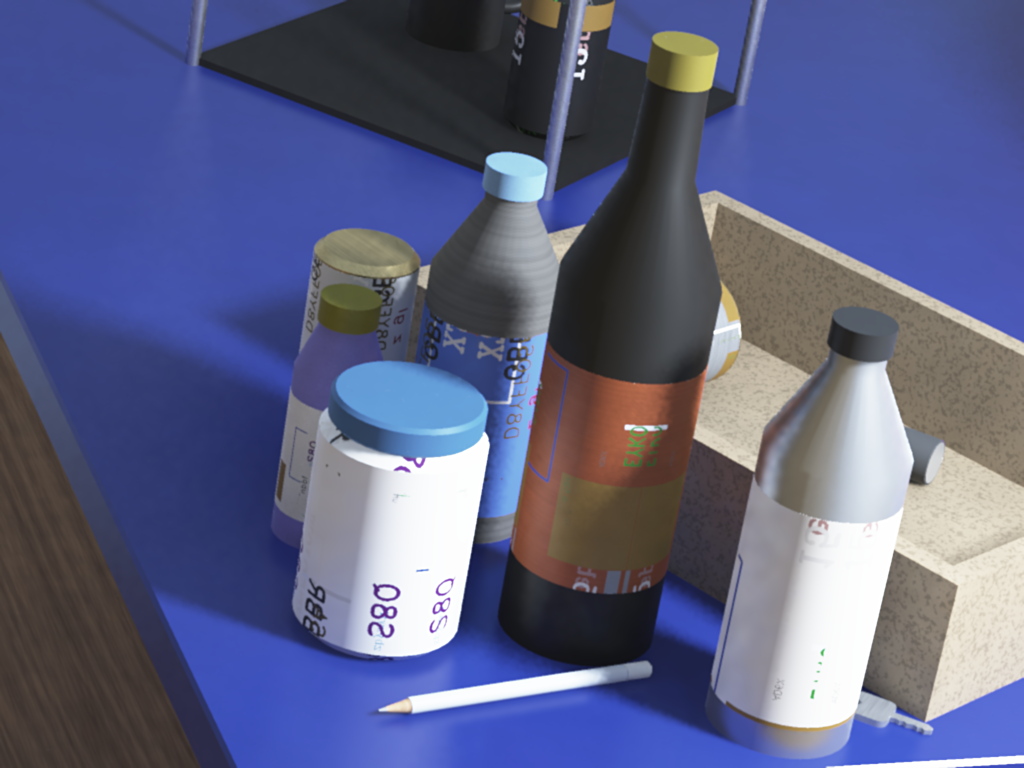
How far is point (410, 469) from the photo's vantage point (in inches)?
59.70

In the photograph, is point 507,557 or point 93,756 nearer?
point 507,557

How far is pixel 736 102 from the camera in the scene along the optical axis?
2318 mm

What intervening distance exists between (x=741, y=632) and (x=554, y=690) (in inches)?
3.72

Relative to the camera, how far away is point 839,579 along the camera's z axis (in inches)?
59.16

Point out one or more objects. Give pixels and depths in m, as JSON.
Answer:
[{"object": "bottle", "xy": [619, 390], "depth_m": 1.527}]

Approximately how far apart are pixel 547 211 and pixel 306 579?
1.890ft

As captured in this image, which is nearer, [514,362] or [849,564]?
[849,564]

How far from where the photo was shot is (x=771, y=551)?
4.942ft

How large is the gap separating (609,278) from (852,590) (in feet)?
0.583

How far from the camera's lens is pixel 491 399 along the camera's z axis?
164.7 centimetres

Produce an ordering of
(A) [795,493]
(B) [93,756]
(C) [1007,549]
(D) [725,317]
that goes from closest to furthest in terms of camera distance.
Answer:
(A) [795,493] → (C) [1007,549] → (D) [725,317] → (B) [93,756]

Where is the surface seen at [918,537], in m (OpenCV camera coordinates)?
(0.213, 0.080, 1.759)

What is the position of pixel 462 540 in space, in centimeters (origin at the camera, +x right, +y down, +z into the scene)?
(-2.3, 7.2, 155.2)

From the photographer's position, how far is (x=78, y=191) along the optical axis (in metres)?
2.004

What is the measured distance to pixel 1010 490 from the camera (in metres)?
1.828

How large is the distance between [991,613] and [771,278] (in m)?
0.382

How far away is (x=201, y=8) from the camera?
2.205 metres
